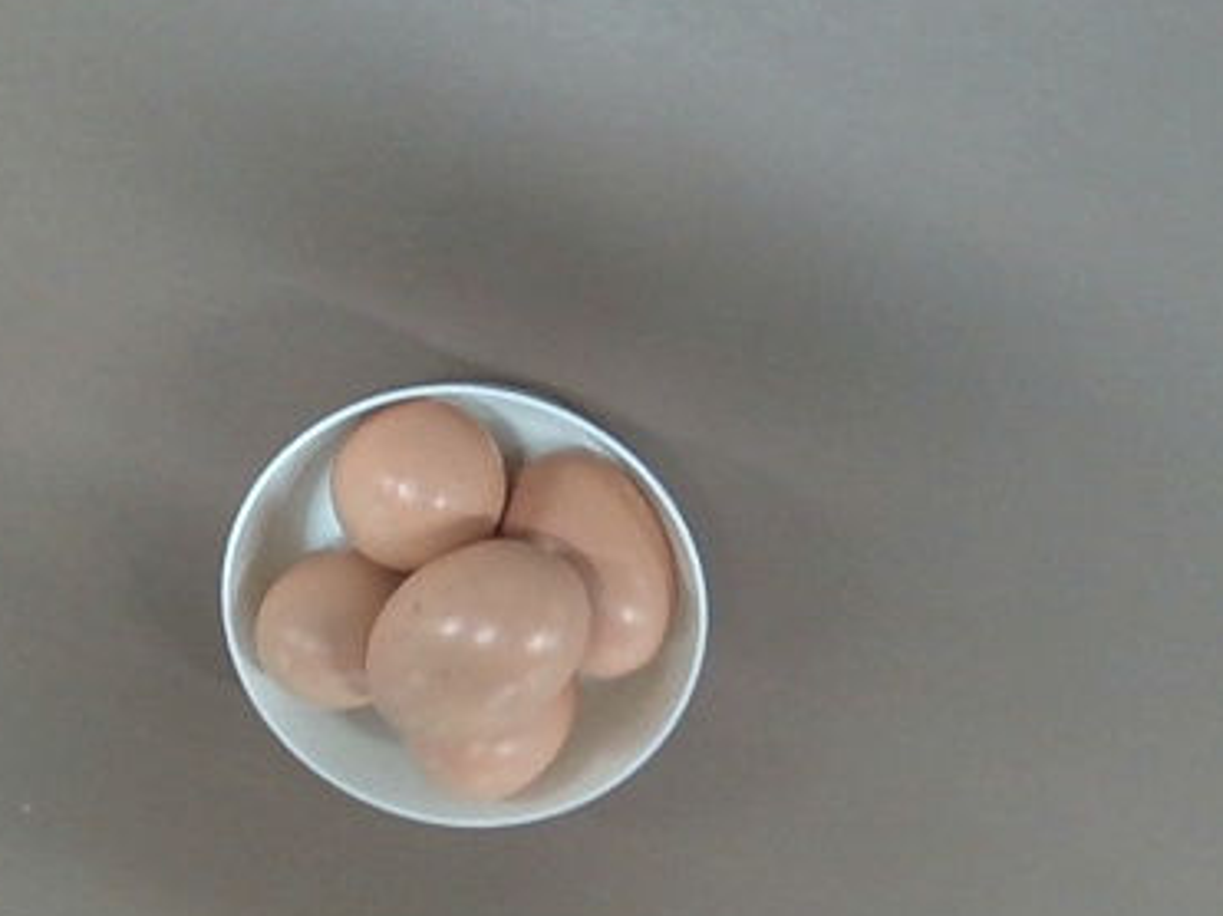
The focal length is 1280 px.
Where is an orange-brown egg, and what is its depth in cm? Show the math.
Location: (318, 607)
Opposite edges: (301, 697), (342, 551)
Span in pixels = √((342 − 301)² + (697 − 551)²) = 152 px
Actual span ≈ 3.8 cm
Depth = focal length × actual span / span in pixels = 1280 × 3.8 / 152 = 32.0 cm
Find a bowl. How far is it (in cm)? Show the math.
Location: (288, 522)
Opposite edges: (249, 498), (680, 713)
Span in pixels = √((680 − 249)² + (713 − 498)²) = 482 px
Actual span ≈ 12.0 cm
Depth = focal length × actual span / span in pixels = 1280 × 12.0 / 482 = 31.9 cm
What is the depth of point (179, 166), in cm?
32.2
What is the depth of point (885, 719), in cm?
36.4
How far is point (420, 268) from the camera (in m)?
0.325
